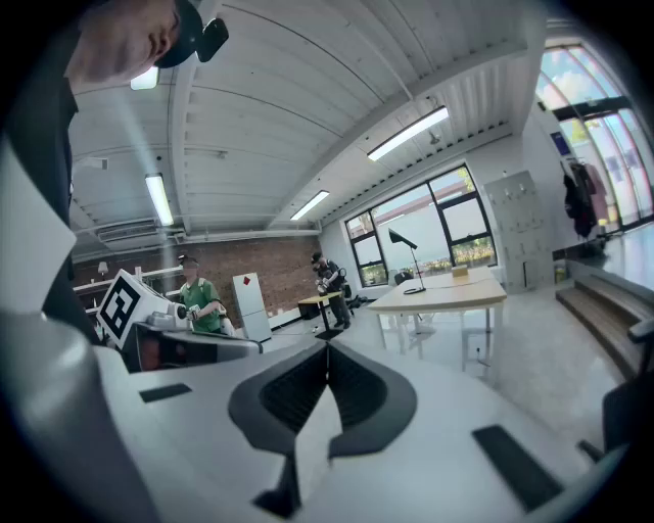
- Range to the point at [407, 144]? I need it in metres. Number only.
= 2.050
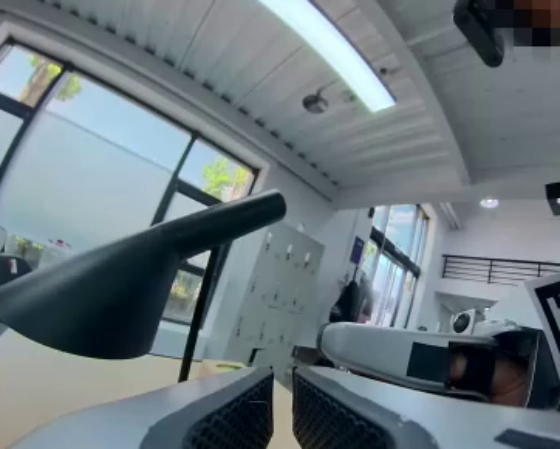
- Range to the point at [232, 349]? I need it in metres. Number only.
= 2.034
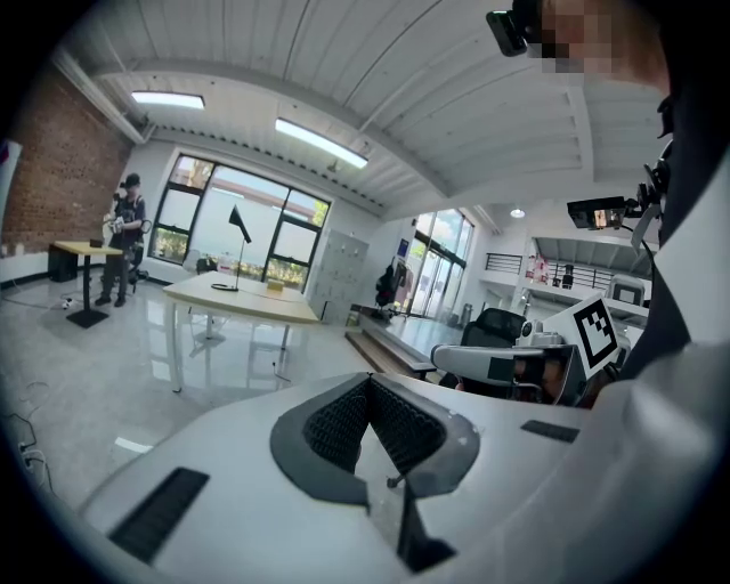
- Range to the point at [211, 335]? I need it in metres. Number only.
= 1.539
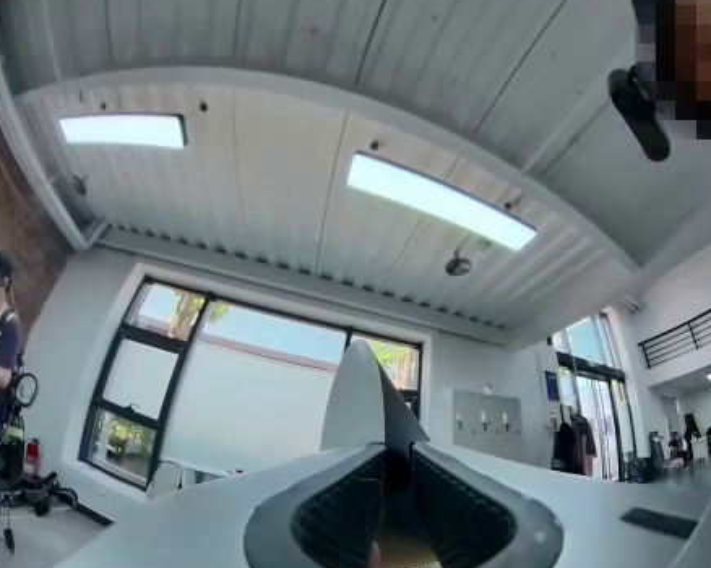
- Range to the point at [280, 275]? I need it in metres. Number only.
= 2.614
